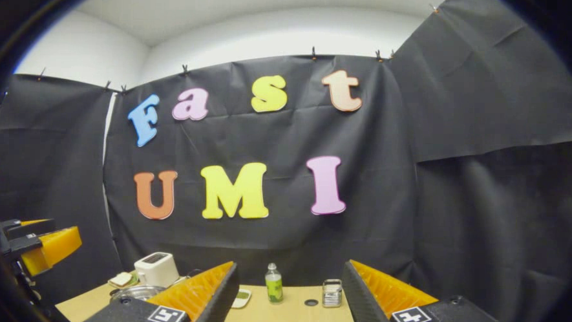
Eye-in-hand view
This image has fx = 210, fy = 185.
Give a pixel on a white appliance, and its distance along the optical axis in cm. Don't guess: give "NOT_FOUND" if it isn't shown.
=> (157, 269), 66.0cm
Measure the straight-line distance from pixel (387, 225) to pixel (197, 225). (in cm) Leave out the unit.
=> 95.9
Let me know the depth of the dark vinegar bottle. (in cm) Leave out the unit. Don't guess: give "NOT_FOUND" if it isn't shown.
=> NOT_FOUND
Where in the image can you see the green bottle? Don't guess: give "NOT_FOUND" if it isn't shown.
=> (274, 284)
